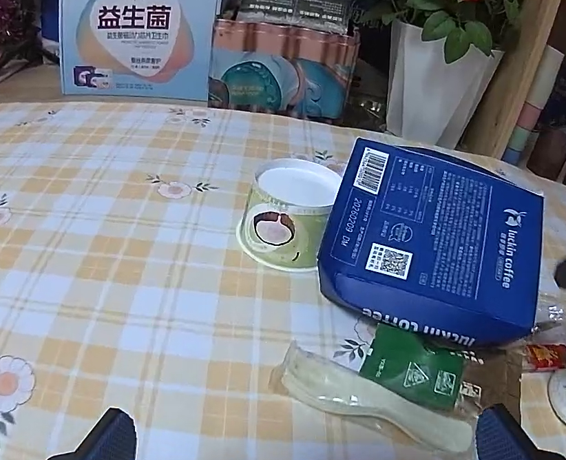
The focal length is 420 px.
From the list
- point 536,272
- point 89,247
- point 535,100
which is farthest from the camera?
point 535,100

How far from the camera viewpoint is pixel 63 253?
29.1cm

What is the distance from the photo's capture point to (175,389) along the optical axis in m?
0.22

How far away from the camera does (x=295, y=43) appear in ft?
1.74

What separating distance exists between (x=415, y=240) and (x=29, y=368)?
258 mm

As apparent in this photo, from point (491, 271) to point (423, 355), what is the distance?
0.07 m

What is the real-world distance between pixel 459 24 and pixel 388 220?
13.63 inches

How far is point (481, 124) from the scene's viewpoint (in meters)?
0.62

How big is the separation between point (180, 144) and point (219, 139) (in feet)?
0.15

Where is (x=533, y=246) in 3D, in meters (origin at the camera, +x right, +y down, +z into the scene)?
(0.175, 0.007, 0.260)

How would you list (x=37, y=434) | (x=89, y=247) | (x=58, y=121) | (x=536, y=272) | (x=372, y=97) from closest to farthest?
(x=37, y=434)
(x=536, y=272)
(x=89, y=247)
(x=58, y=121)
(x=372, y=97)

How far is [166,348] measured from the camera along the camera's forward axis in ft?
0.78

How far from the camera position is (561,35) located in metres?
0.74

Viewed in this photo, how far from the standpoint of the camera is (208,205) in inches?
14.37

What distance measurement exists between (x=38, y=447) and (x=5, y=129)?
1.442 ft

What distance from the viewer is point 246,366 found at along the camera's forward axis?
0.24 m

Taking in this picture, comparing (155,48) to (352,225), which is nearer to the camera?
(352,225)

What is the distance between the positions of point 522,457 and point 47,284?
0.29 meters

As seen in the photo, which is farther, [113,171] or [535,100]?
[535,100]

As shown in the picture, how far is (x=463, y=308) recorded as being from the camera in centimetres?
24.5

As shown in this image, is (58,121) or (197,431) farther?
(58,121)

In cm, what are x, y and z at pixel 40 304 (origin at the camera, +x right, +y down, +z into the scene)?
(-16.3, 4.5, 24.8)

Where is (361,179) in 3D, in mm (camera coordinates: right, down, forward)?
(55, -37, 296)
